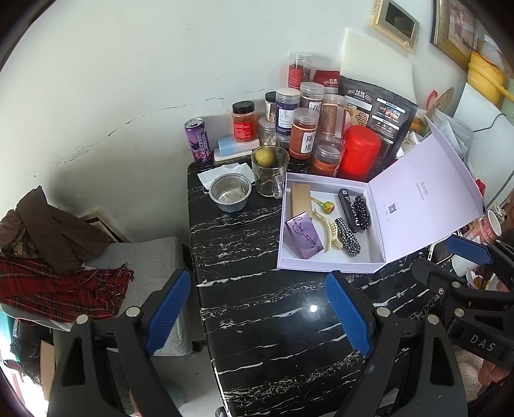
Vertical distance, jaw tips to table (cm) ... 26
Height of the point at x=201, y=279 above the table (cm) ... 0
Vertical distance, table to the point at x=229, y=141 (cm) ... 7
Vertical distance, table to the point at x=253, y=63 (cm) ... 28
